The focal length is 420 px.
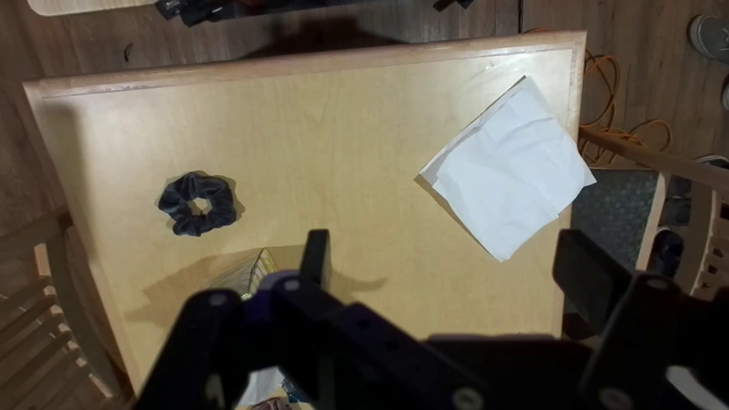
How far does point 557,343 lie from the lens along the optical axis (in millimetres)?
96

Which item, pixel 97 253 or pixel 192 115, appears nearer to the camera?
pixel 192 115

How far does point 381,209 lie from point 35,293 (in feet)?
2.393

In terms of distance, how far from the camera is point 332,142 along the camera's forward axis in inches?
23.30

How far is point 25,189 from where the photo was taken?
1.348 m

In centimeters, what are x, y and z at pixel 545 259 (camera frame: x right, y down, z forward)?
(29.2, 8.8, 68.4)

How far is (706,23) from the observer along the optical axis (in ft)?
4.274

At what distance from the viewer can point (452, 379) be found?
7.3cm

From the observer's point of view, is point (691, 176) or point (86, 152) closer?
point (86, 152)

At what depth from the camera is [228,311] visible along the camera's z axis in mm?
102

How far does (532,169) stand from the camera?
0.621 meters

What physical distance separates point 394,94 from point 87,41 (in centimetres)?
110.4

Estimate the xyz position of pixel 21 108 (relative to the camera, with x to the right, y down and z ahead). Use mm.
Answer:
(-1040, -294, 1261)

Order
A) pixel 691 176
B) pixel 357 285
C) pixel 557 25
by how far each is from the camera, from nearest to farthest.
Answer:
pixel 357 285 → pixel 691 176 → pixel 557 25

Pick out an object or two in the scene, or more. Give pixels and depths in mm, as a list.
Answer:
- table (342,143): 593 mm
- dark scrunchie (177,203): 588 mm
- tissue (512,176): 622 mm

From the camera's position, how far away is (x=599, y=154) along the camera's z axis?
52.63 inches

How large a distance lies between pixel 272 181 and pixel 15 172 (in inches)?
47.92

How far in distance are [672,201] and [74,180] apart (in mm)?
1768
